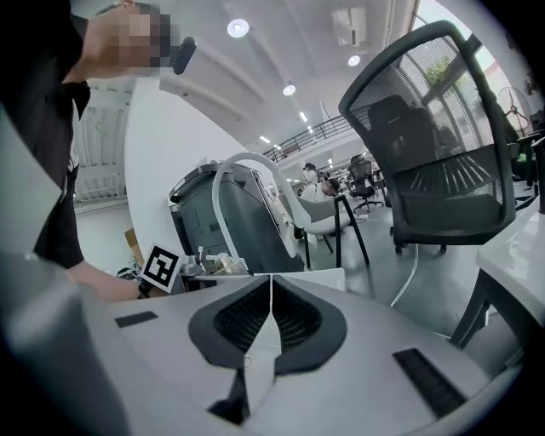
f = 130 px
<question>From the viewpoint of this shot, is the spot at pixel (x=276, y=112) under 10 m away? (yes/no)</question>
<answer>Yes</answer>
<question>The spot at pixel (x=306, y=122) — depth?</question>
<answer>Approx. 5.42 m</answer>
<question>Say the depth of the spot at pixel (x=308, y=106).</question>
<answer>Approx. 4.66 m</answer>
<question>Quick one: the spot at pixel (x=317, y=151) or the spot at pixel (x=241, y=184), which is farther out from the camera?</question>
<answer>The spot at pixel (x=317, y=151)</answer>
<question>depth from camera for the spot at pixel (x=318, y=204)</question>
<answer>Approx. 0.79 m</answer>
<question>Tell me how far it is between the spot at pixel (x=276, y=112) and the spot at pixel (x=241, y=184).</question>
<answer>Approx. 6.19 m</answer>
